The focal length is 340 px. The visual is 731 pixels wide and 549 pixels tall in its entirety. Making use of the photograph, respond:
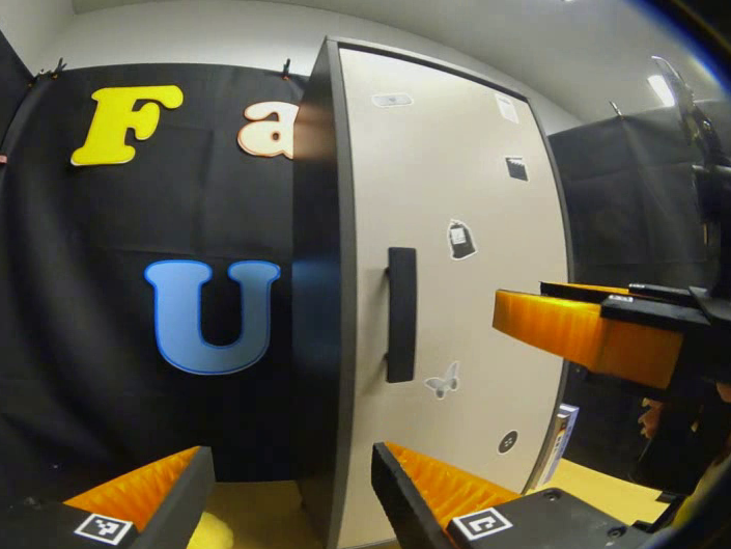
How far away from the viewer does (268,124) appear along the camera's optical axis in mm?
856

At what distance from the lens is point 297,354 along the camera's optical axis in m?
0.592

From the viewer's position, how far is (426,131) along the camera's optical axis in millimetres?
402

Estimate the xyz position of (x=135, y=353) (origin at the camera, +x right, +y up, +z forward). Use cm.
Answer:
(-51.5, -20.4, 60.0)

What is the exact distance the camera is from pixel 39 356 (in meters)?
0.470

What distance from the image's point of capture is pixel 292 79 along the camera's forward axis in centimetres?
92.3

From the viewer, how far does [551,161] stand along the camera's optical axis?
1.541ft

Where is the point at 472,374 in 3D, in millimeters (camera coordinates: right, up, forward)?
(142, -139, 393)

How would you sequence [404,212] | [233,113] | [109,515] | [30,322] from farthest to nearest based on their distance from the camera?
[233,113] → [30,322] → [404,212] → [109,515]

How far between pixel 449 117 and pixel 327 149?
0.188 m

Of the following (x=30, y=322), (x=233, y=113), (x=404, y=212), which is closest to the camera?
(x=404, y=212)

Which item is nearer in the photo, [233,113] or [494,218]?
[494,218]

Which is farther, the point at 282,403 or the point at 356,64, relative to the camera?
the point at 282,403

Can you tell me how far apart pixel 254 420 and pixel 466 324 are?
0.610 meters

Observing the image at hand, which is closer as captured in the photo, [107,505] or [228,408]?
[107,505]

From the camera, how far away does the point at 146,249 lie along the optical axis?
0.643m

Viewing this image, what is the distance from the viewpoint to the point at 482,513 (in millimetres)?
73

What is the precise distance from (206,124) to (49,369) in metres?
0.853

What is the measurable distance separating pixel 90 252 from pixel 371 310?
67.7 centimetres

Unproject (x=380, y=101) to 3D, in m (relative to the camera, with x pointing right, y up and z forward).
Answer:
(0.033, 0.258, 0.385)

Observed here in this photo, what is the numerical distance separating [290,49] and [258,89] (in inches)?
12.83

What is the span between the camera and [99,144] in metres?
0.590

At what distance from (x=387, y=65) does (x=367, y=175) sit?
0.228 metres
